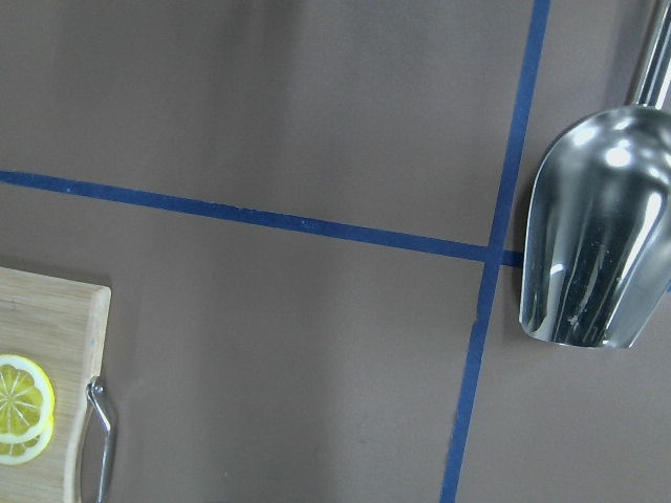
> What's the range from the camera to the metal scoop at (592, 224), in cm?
It's 29.6 centimeters away.
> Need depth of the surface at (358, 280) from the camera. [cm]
The surface at (358, 280) sits about 32.5 centimeters away.
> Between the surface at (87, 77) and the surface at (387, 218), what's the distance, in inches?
They're about 8.8 inches apart.
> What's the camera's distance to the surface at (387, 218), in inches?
Around 12.6 inches.
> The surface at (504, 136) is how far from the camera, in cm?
Close to 31.3 centimeters.
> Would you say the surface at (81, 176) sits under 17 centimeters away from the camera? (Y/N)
N
